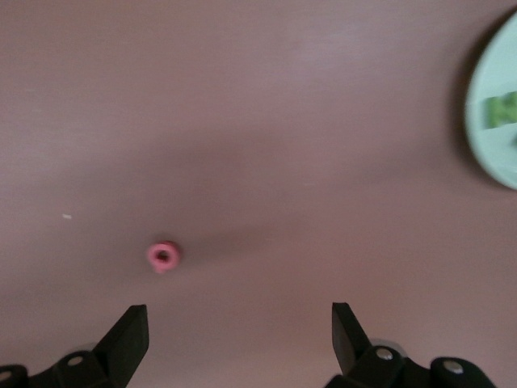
Q: To line the tool tip up with the mint green plate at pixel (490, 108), do you move up or down in the image? Answer in a sentence.
A: Go up.
Q: Project the fingertip-to-mint green plate vector onto the approach axis: how long is it in millimeters? Tell me briefly.
A: 167 mm along the approach axis.
Q: Is the mint green plate left or right of the gripper, and by how much in millimeters? Tell me briefly.
A: Probably 248 mm to the right.
